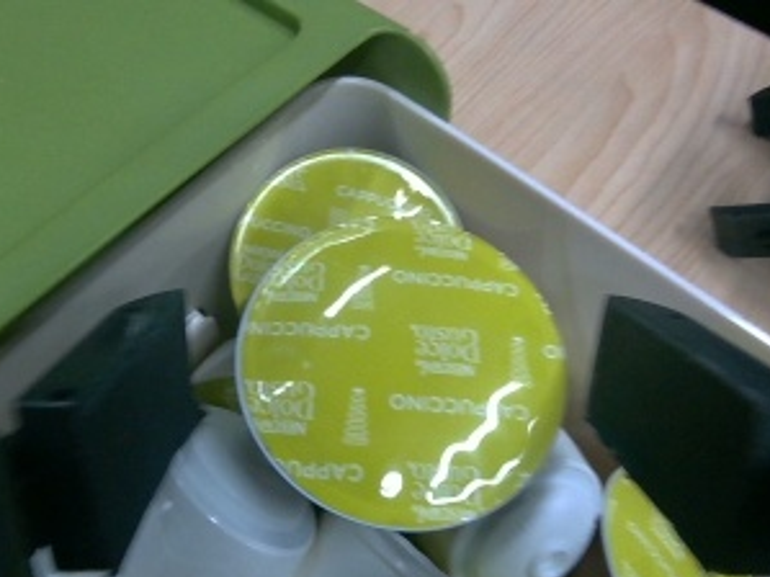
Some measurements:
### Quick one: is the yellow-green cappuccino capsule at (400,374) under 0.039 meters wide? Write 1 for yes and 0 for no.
0

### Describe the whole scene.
An open, pale box holds several coffee capsules, some with shiny yellow-green lids and others showing their whitish plastic sides. A green lid-like panel lies at the upper left, and a light wood-grain surface is visible at the upper right. Dark gripper fingers reach in from both sides.

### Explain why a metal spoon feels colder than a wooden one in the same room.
Metal conducts heat away from your hand faster than wood does.

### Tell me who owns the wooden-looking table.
The photo can't show who owns it.

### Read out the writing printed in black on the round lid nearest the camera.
The writing is white, not black.

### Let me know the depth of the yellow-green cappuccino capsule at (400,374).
0.088 meters from the camera.

